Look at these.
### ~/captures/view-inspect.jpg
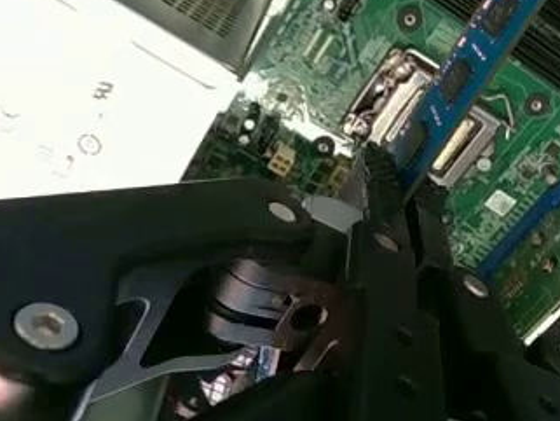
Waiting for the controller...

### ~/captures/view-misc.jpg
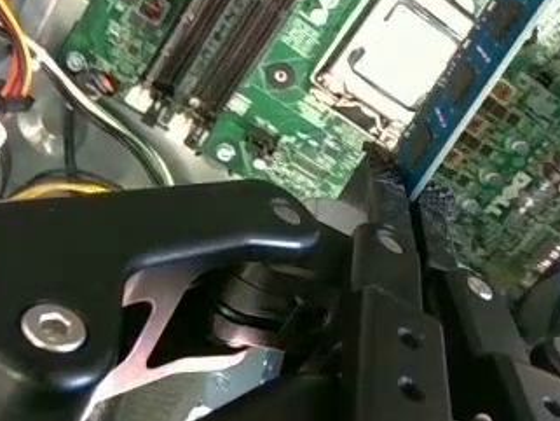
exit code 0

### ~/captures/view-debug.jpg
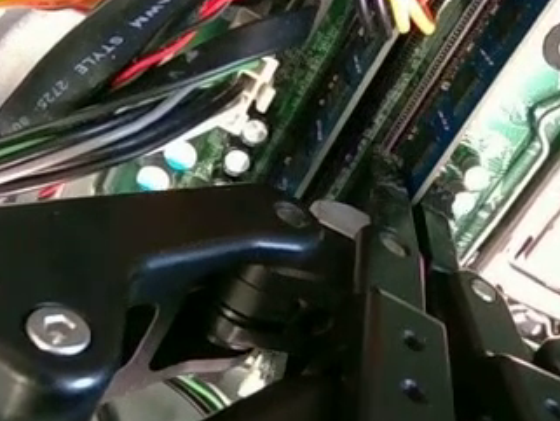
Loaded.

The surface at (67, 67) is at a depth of 109 millimeters.
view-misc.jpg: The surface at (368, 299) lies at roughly 96 millimeters from the camera.
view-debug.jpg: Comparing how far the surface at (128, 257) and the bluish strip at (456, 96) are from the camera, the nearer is the surface at (128, 257).
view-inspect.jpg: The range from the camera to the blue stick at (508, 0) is 155 millimeters.
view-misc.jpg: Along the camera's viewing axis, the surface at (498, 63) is 148 millimeters out.
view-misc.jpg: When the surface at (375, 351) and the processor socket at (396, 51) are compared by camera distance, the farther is the processor socket at (396, 51).
